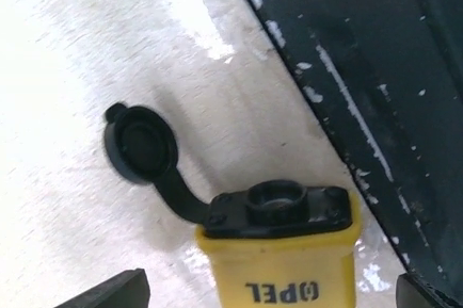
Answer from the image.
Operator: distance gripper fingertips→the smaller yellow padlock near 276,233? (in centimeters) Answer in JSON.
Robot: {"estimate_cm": 2.2}
